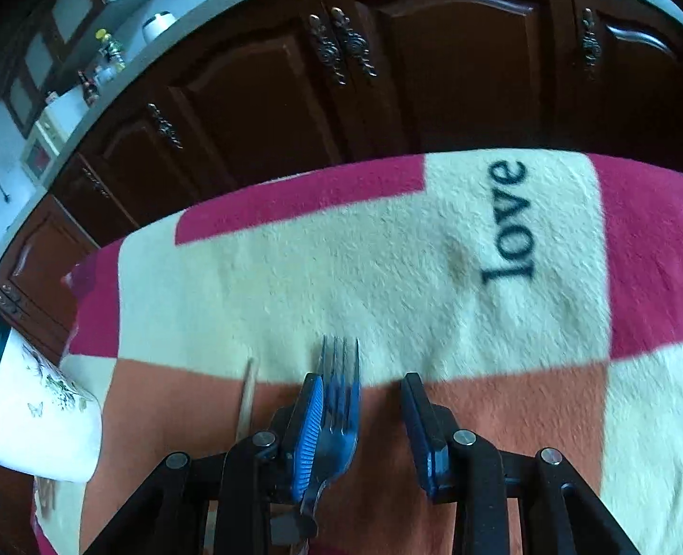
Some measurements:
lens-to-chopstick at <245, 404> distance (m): 0.135
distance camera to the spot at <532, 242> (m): 0.103
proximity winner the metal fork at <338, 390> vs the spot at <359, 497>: spot at <359, 497>
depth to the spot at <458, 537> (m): 0.040
